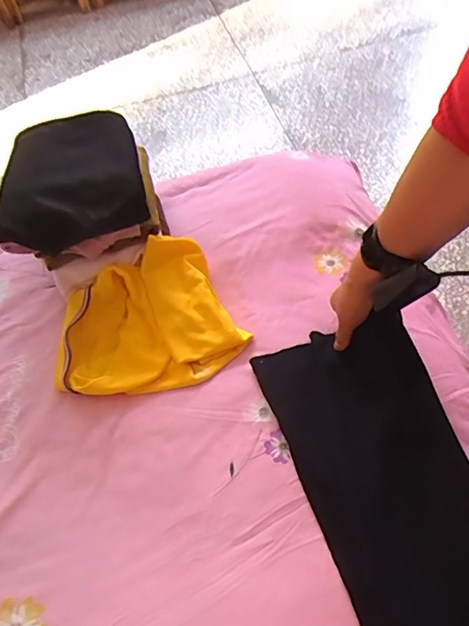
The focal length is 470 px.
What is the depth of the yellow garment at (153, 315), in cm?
67.4
